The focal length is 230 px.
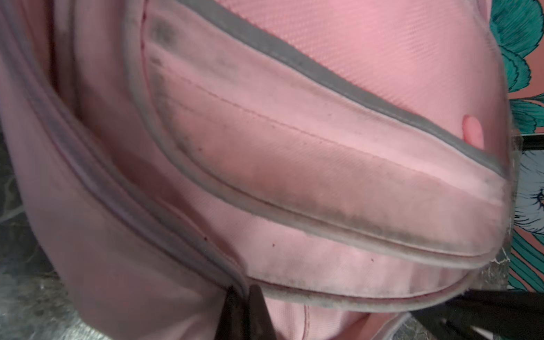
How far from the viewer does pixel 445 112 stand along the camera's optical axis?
147 millimetres

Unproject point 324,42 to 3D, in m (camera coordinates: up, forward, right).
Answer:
(0.047, 0.093, 0.020)

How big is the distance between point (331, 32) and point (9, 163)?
0.142m

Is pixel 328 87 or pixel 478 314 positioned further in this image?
pixel 478 314

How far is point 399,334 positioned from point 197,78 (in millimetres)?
353

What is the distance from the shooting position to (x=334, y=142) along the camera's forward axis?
98 millimetres

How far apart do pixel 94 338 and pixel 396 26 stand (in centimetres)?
20.3

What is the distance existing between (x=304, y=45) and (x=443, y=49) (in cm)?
10.7

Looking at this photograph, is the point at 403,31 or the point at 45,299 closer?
the point at 45,299

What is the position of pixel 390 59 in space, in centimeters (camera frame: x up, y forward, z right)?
(4.9, 11.7, 5.5)

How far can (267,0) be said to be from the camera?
0.256 feet

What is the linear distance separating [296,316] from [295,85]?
0.103 meters

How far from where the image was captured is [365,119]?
104 millimetres

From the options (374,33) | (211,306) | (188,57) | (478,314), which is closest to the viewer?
(188,57)

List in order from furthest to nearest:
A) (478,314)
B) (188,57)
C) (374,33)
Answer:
(478,314) → (374,33) → (188,57)

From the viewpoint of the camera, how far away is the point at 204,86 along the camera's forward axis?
0.072m

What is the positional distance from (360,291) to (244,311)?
0.221ft

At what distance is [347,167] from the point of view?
103 mm

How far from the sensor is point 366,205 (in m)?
0.112

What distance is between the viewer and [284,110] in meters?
0.086

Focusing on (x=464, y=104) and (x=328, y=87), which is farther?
(x=464, y=104)

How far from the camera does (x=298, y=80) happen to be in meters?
0.086

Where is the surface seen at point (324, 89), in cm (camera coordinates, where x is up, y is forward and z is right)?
(2.9, 9.3, 2.0)
